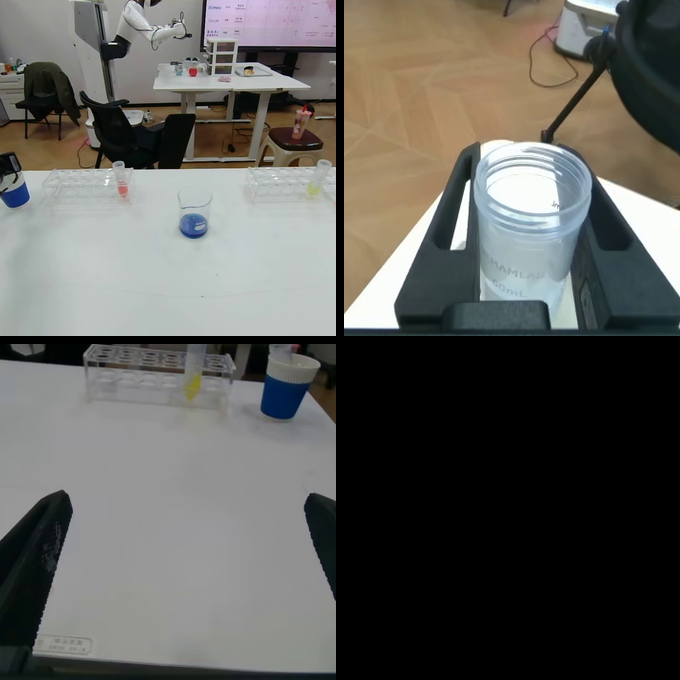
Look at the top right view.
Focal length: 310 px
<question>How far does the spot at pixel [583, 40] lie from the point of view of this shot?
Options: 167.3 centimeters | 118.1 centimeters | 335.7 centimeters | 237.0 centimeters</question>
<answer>167.3 centimeters</answer>
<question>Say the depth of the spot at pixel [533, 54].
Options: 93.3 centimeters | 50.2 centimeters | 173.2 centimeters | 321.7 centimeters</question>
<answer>173.2 centimeters</answer>
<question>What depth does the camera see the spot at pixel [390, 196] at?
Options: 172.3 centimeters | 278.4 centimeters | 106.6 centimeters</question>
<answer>106.6 centimeters</answer>
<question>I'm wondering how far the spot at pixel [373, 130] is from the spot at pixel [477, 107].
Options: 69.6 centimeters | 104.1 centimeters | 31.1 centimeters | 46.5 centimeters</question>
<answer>46.5 centimeters</answer>
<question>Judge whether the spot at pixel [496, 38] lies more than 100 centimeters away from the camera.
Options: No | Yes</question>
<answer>Yes</answer>
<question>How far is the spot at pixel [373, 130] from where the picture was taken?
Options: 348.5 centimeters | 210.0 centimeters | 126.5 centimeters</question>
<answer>126.5 centimeters</answer>
